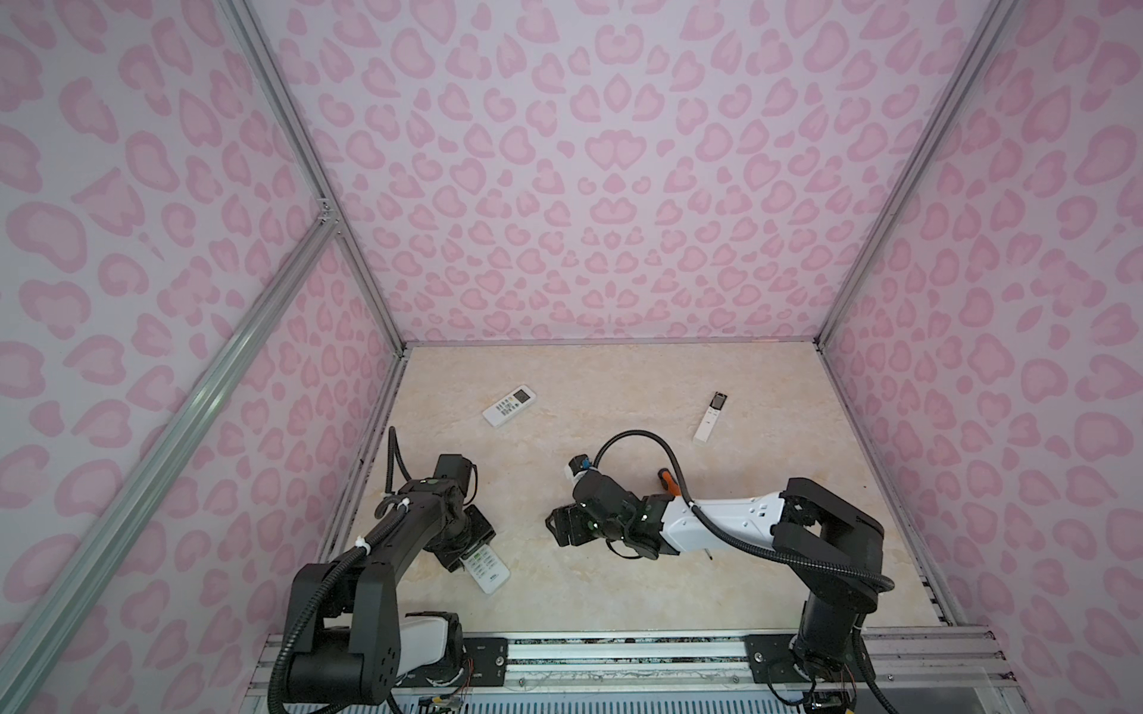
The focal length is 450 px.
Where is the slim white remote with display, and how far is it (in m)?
(712, 412), 1.060 m
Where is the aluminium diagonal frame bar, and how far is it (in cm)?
(137, 482), 53.2 cm
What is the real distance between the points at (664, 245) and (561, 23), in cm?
47.0
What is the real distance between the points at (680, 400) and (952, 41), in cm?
81.2
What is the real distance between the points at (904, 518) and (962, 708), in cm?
34.2
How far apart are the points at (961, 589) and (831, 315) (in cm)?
67.7
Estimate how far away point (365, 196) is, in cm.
93.9
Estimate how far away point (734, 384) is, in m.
1.144
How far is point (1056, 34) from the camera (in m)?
0.653
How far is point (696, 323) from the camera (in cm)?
122.8
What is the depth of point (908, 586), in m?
0.836
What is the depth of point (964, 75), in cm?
76.4
